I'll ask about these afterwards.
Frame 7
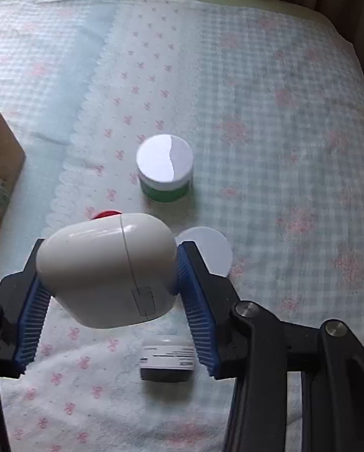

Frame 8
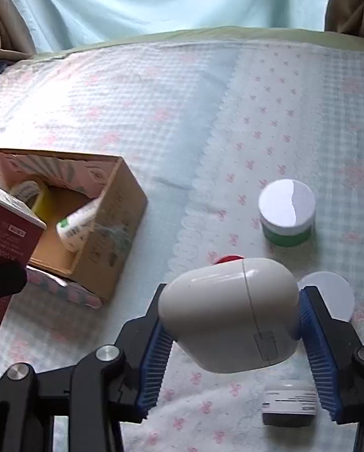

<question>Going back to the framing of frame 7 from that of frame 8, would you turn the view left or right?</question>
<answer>right</answer>
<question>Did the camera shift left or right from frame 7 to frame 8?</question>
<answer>left</answer>
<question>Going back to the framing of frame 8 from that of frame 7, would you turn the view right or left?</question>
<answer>left</answer>
